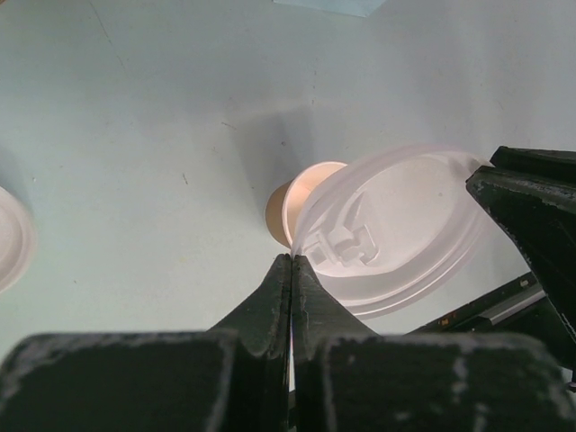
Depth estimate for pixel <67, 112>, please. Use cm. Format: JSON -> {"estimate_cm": 32.7}
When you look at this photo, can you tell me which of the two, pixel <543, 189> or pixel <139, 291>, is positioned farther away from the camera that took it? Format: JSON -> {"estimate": "pixel <139, 291>"}
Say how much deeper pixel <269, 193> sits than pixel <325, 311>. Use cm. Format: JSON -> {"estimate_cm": 30.2}
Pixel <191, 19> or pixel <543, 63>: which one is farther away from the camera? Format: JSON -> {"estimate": "pixel <543, 63>"}
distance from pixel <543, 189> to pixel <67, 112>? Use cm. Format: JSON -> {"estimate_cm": 34.6}
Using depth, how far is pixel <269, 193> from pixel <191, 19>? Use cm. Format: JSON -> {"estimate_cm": 18.0}
